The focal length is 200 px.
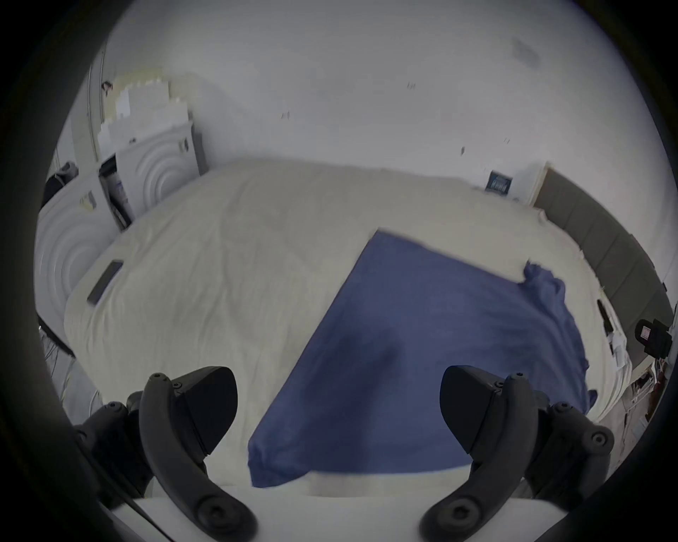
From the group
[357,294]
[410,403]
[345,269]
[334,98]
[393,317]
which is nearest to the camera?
[410,403]

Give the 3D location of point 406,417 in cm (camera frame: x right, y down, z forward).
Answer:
(8.6, 18.8, 20.4)

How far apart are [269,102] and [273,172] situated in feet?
1.61

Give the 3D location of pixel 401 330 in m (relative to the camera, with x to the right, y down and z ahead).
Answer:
(0.097, 0.092, 0.297)

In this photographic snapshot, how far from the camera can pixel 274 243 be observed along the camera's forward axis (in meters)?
0.43

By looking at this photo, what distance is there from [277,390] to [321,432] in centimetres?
7.9

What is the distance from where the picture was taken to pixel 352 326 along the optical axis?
300mm

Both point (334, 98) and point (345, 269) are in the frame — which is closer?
point (345, 269)

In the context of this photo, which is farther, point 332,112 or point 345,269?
point 332,112

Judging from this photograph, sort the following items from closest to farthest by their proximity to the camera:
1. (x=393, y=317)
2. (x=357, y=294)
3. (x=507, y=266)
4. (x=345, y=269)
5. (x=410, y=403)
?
(x=410, y=403), (x=393, y=317), (x=357, y=294), (x=345, y=269), (x=507, y=266)

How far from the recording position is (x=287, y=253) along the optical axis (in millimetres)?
408

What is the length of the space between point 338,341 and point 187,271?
0.36 meters

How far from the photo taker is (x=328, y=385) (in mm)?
235

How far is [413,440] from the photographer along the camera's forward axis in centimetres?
18.1

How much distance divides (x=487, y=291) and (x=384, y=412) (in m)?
0.33

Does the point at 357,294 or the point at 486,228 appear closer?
the point at 357,294

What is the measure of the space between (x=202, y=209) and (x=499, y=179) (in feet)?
5.00

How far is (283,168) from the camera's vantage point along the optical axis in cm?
85.5

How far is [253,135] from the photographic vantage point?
0.94m

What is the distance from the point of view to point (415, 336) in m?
0.29

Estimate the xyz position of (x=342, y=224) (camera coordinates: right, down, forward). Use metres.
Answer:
(0.007, -0.119, 0.492)

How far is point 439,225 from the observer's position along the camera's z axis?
52.3cm

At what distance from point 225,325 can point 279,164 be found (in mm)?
897
